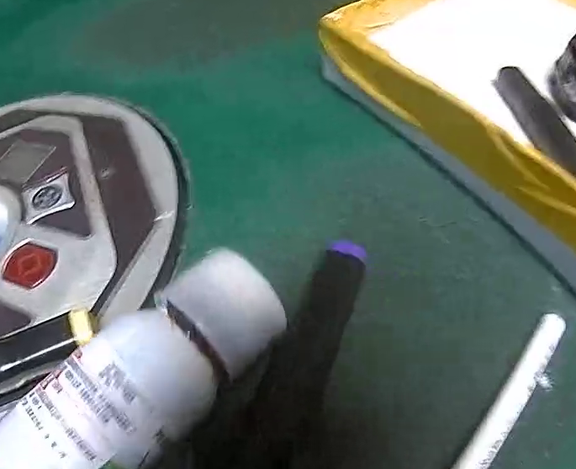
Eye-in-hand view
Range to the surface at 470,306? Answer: 15.5cm from the camera.
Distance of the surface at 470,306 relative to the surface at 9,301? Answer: I get 15.5cm.
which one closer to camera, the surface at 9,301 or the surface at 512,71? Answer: The surface at 9,301 is closer.
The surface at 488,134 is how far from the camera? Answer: I'd estimate 15.8cm.
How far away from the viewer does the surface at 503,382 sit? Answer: The surface at 503,382 sits about 13.7cm away.
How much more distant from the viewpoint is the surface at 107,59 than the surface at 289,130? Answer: Depth difference is 5.5cm.
